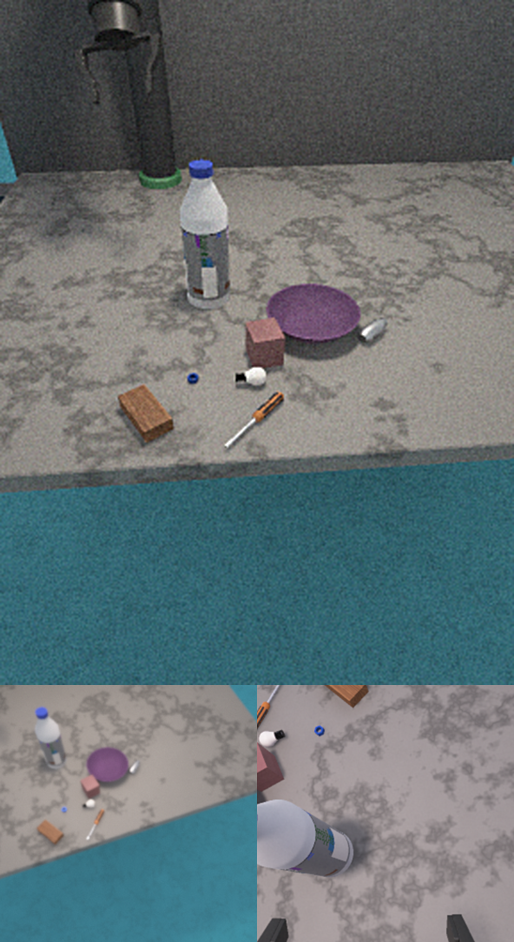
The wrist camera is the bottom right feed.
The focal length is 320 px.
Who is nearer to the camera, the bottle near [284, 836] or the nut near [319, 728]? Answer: bottle
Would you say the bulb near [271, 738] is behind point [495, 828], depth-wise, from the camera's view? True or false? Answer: true
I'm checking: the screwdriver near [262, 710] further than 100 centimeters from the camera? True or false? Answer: false
